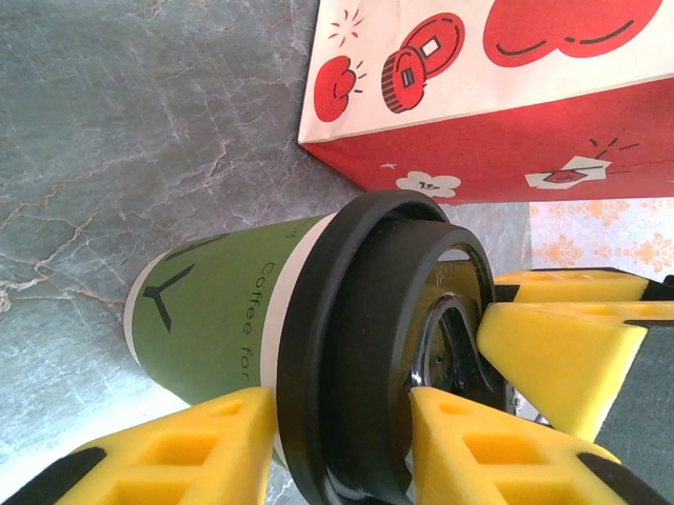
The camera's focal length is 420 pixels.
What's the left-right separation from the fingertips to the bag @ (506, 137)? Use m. 0.074 meters to the right.
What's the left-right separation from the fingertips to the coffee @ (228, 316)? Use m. 0.028 meters to the left.
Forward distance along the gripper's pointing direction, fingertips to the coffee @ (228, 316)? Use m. 0.017 meters.
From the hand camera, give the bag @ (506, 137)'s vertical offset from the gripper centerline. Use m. 0.039 meters up.
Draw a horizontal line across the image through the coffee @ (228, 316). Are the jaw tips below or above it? Below.
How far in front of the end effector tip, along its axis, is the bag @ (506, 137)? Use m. 0.118 meters.
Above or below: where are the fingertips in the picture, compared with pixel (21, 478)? Above.
